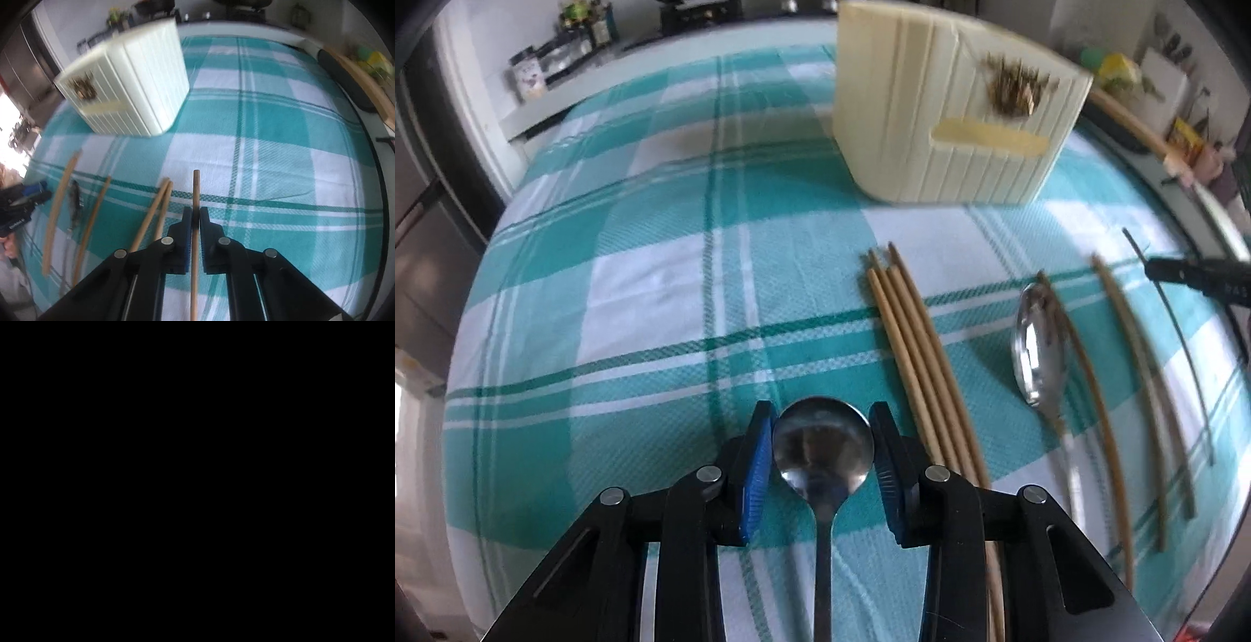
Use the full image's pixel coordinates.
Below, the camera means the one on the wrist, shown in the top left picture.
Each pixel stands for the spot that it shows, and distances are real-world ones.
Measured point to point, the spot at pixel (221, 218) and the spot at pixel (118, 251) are 4 inches apart.
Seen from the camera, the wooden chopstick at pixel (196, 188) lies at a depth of 5 inches.
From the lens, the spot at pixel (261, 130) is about 7 inches away.
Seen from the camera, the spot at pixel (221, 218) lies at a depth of 5 inches.
